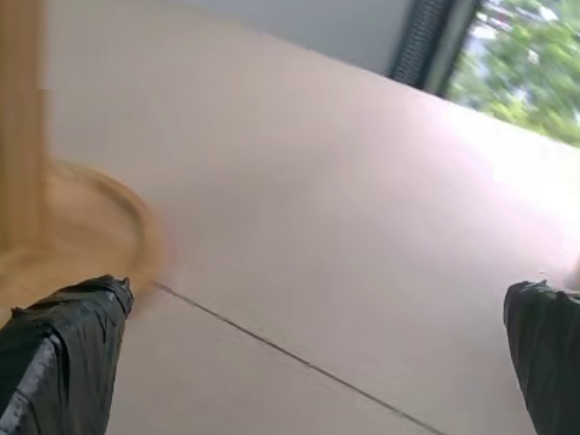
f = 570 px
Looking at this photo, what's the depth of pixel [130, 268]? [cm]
That's 24.0cm.
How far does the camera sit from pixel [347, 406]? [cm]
22.2cm or so.
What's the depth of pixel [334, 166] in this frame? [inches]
It's about 15.6in away.
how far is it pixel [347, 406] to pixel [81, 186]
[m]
Approximately 0.165m.
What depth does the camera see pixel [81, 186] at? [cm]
I'd say 27.8cm.
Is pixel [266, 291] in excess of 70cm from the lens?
No.
